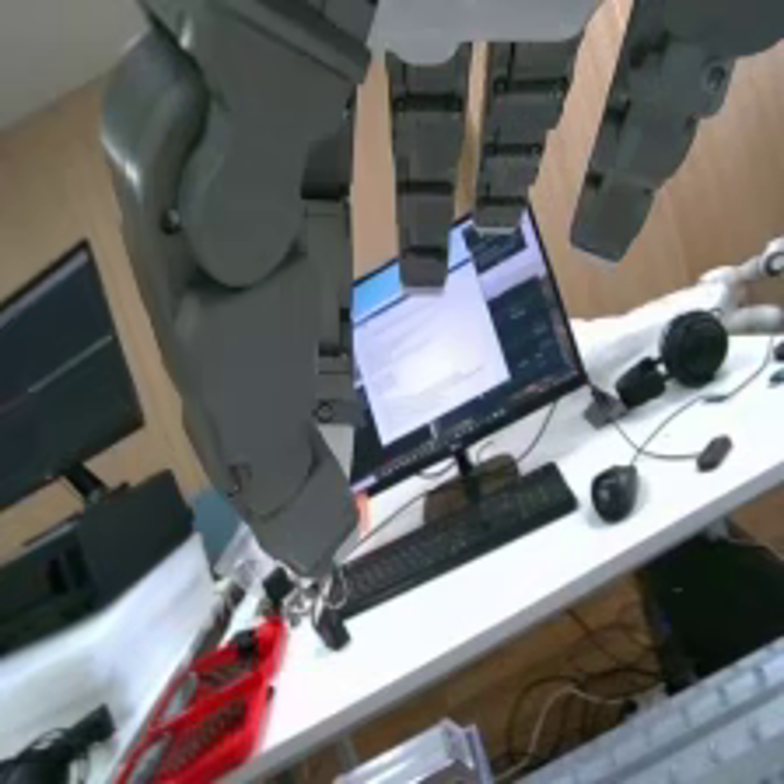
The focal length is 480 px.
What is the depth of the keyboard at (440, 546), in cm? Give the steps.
Physical span ≈ 39.0 cm
Edge pixels: (348, 593), (564, 485)
Apparent span = sqrt((564 - 348)^2 + (593 - 485)^2) = 241 px
Distance = focal length * physical span / apparent span = 480 * 39.0 / 241 = 77.7 cm
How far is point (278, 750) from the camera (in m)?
0.588
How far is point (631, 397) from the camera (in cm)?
93.5
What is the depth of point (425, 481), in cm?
116.9
